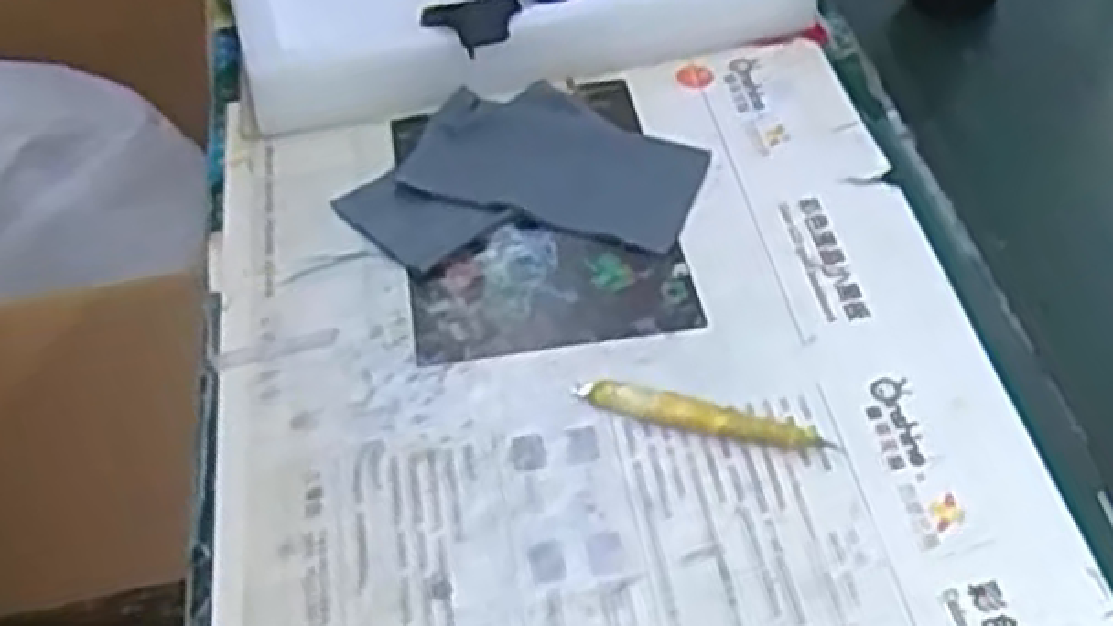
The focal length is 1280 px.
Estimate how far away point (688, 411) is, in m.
0.593
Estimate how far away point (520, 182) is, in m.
0.701
